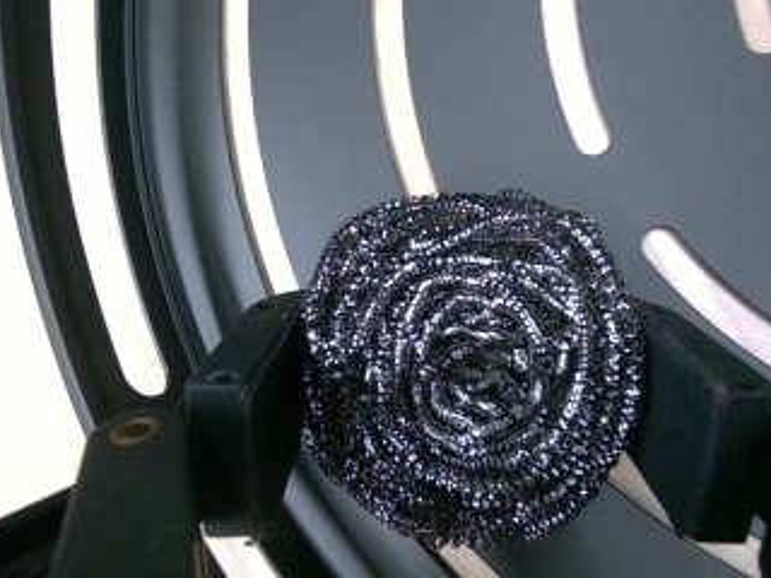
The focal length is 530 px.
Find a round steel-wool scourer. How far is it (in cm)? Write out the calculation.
Pixel: (473, 367)
Edges: (470, 194), (477, 543)
Size in pixels = sqrt((477 - 470)^2 + (543 - 194)^2) = 349 px
Physical size: about 5.0 cm
Distance = focal length * physical size / size in pixels = 530 * 5.0 / 349 = 7.6 cm
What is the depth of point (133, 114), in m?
0.140
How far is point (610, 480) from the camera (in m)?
0.115
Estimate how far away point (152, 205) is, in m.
0.138
